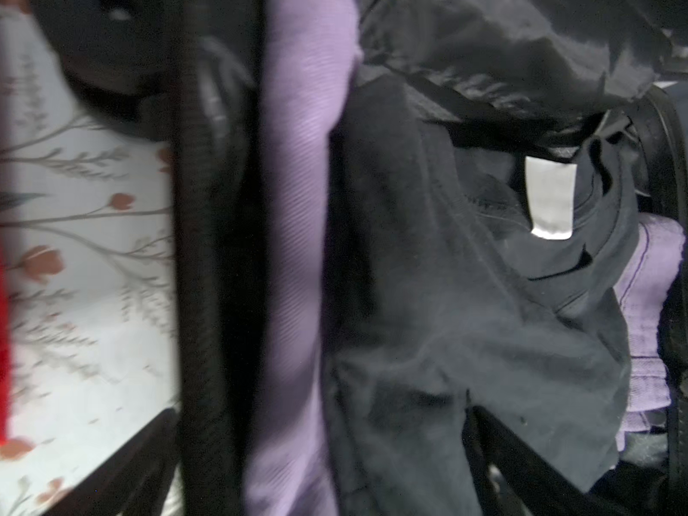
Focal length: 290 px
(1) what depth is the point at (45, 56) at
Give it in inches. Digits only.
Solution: 4.9
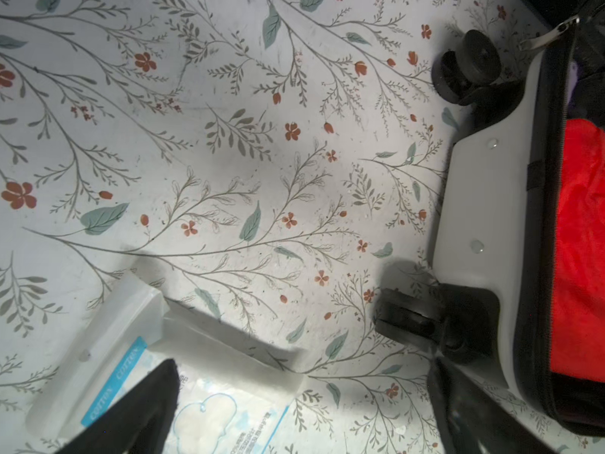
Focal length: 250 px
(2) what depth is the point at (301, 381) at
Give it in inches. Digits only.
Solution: 8.8
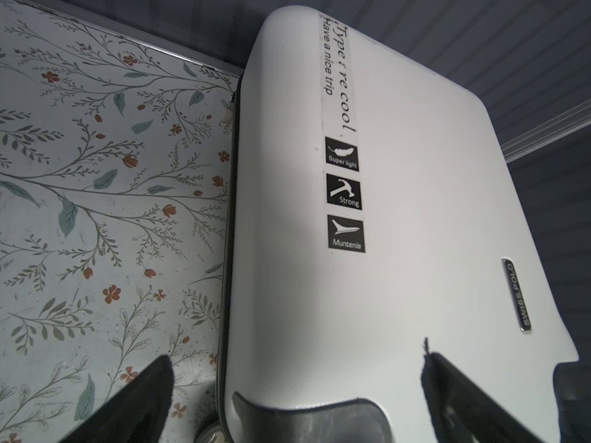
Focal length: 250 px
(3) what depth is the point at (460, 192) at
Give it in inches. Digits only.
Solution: 9.0
